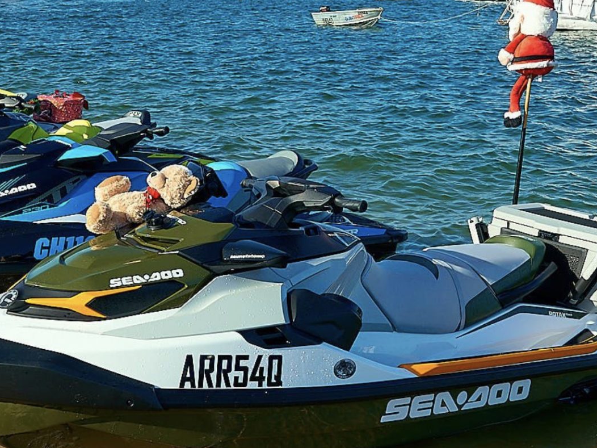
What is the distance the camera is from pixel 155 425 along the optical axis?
4.00 m

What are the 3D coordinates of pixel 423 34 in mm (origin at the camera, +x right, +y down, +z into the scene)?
(4971, -7516, 36565)

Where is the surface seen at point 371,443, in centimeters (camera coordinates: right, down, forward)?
(35, 105, 447)

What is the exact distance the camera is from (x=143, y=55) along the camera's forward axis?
89.6 ft

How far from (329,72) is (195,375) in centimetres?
1926

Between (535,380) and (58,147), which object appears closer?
(535,380)

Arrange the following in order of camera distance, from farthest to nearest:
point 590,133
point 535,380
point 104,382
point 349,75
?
point 349,75 > point 590,133 > point 535,380 > point 104,382

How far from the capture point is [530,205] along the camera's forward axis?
5.87 metres

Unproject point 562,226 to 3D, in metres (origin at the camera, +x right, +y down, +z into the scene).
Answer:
(1.55, 0.02, 5.38)

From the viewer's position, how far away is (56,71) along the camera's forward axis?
2283 cm

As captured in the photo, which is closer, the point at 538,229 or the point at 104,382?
the point at 104,382

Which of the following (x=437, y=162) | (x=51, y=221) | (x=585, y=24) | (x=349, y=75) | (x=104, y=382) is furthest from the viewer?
(x=585, y=24)

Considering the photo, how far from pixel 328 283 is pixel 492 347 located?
39.9 inches

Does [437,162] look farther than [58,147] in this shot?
Yes

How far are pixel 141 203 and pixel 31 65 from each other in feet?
70.3

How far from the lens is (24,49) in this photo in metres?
29.0

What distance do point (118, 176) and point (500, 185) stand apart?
702cm

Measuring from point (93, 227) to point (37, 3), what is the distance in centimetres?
6112

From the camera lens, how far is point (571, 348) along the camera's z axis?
4866 mm

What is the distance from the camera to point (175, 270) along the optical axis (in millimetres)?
3904

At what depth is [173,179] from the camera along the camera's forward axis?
173 inches

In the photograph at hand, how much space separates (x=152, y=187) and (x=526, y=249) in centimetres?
216

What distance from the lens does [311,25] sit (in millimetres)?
42124
